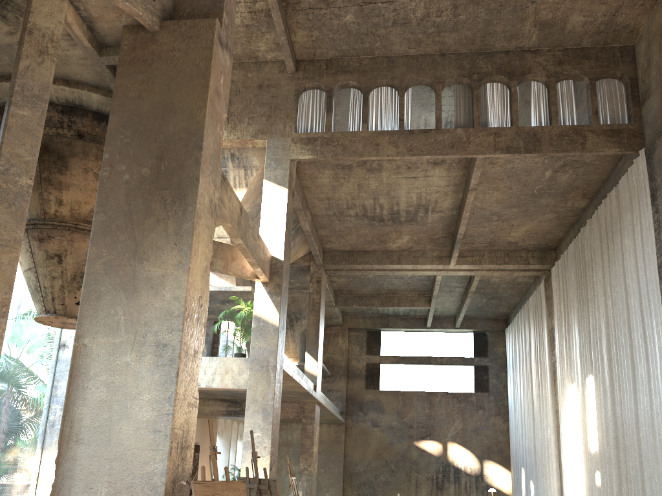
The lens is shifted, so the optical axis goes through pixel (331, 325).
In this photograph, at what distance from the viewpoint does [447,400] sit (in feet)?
92.4

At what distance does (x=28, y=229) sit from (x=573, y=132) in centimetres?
1130

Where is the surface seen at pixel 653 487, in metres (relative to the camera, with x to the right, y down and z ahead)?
(6.58, 3.32, 11.58)

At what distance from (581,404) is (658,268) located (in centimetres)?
554

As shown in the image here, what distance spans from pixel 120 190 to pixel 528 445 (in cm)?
2053

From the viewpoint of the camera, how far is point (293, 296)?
2457cm

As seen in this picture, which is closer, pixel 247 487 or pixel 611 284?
pixel 247 487

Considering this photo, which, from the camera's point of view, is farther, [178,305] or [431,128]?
[431,128]

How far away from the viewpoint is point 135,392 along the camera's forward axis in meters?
5.32

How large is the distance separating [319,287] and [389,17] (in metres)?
9.59

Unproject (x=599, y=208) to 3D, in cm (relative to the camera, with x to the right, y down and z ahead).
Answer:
(704, -306, 1489)

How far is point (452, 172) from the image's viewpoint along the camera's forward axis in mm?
14897

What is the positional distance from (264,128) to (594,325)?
10023 mm

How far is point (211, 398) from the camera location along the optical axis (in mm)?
19719

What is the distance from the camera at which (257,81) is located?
1418 centimetres

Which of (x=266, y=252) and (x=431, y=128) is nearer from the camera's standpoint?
(x=266, y=252)

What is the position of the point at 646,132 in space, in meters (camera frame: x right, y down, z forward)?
(6.95, -4.24, 12.50)

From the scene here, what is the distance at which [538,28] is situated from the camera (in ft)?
42.2

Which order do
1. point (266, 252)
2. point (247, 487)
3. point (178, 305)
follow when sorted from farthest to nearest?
point (266, 252), point (247, 487), point (178, 305)

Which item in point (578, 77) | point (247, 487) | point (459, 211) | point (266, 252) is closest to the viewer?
point (247, 487)

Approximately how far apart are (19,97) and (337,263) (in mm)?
15437

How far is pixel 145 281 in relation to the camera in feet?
18.3

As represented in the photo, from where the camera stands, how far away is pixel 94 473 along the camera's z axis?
5173 millimetres
